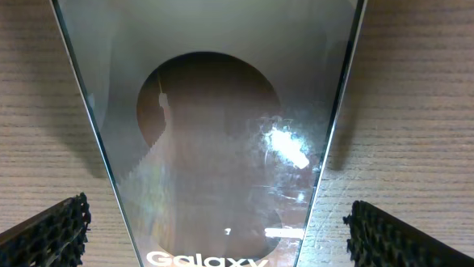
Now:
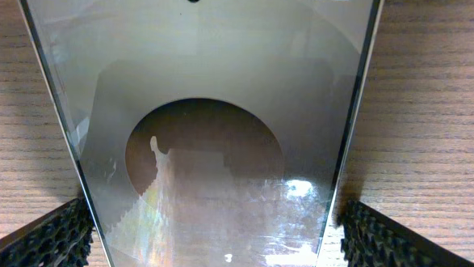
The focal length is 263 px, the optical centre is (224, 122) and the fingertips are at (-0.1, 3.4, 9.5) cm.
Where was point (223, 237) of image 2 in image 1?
[225, 187]
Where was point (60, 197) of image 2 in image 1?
[75, 152]
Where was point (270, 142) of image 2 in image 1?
[270, 96]
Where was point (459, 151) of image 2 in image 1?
[446, 108]
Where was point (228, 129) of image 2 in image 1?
[232, 83]
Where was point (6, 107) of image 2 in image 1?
[22, 64]
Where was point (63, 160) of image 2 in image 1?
[77, 116]
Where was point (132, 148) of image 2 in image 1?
[142, 102]
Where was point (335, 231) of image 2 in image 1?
[329, 184]
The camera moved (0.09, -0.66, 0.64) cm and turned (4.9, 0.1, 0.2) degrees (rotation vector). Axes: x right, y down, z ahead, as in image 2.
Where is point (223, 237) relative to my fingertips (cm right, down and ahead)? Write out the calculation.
In image 1: (225, 187)
Lens distortion: small
Without the rotation = (225, 187) rotated by (-4.9, -0.1, -0.2) degrees = (225, 211)
Parallax in y = 211 - 237 = -26 px
Pixels from centre = 211 - 122 = 89 px
Depth = (focal length · move down - pixels from centre · move ahead) / parallax = (263 · (-0.66) - 89 · 0.64) / (-26) = (-173.58 - 56.96) / (-26) = -230.54 / (-26) = 8.9 cm
Right of the camera = (x - centre x) · depth / focal length = (223 - 224) · 8.9 / 263 = 0.0 cm
Down from the camera = (y - centre y) · depth / focal length = (237 - 122) · 8.9 / 263 = 3.9 cm
From the fingertips = (right, down, depth) - fingertips = (0.0, 3.9, 8.9) - (-0.1, 3.4, 9.5) = (0.1, 0.5, -0.6) cm
If I closed now, would that point be between the fingertips? yes
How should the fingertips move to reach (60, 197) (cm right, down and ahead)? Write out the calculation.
In image 1: (75, 152)
Lens distortion: small
Without the rotation = (75, 152) rotated by (-4.9, -0.1, -0.2) degrees = (72, 176)
Parallax in y = 176 - 197 = -21 px
Pixels from centre = 176 - 122 = 54 px
Depth = (focal length · move down - pixels from centre · move ahead) / parallax = (263 · (-0.66) - 54 · 0.64) / (-21) = (-173.58 - 34.56) / (-21) = -208.14 / (-21) = 9.9 cm
Right of the camera = (x - centre x) · depth / focal length = (60 - 224) · 9.9 / 263 = -6.2 cm
Down from the camera = (y - centre y) · depth / focal length = (197 - 122) · 9.9 / 263 = 2.8 cm
From the fingertips = (right, down, depth) - fingertips = (-6.2, 2.8, 9.9) - (-0.1, 3.4, 9.5) = (-6.1, -0.6, 0.4) cm
If I closed now, would that point be between the fingertips? no
